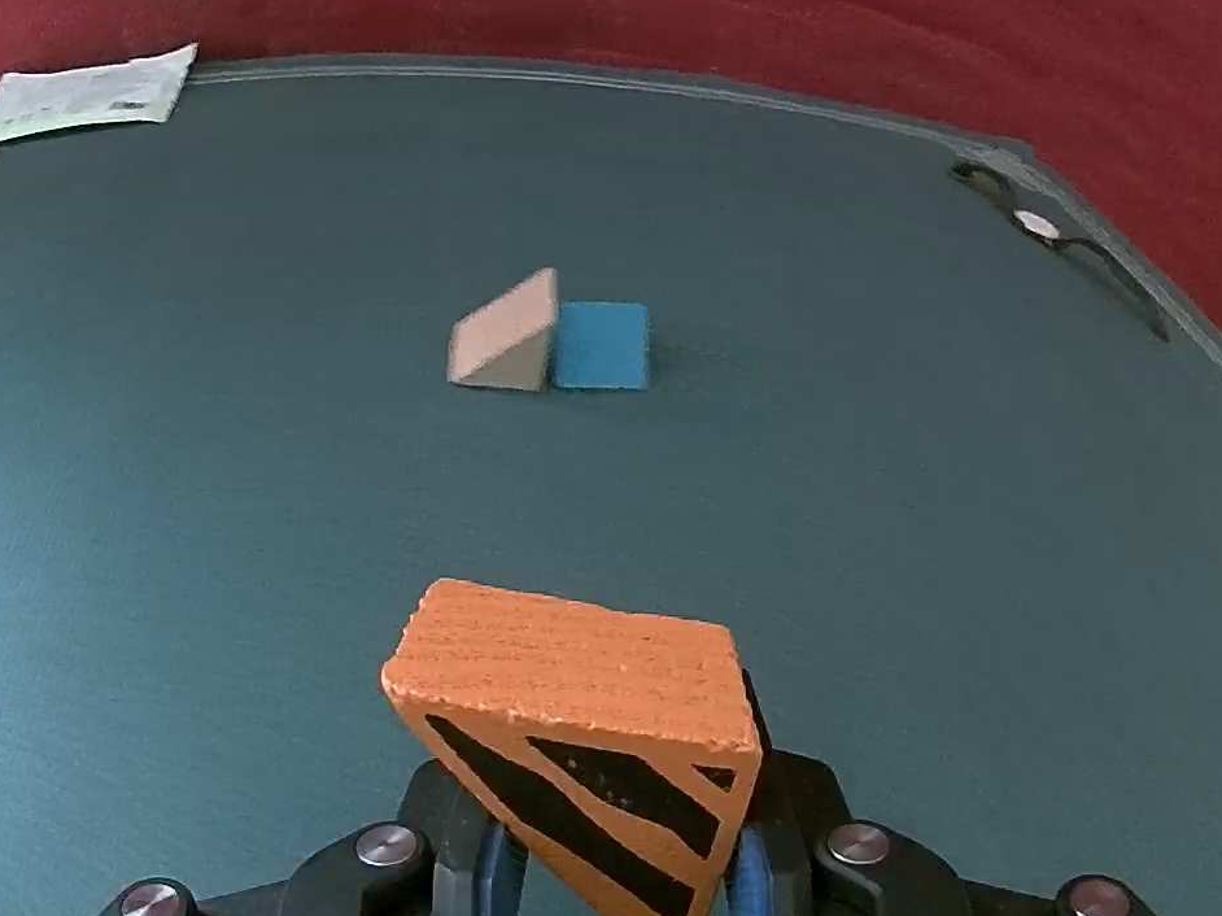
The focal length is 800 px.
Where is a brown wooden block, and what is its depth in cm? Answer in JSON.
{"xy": [594, 728], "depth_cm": 8.0}
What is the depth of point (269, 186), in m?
0.307
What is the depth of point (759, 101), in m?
0.483
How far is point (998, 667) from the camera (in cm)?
20.0
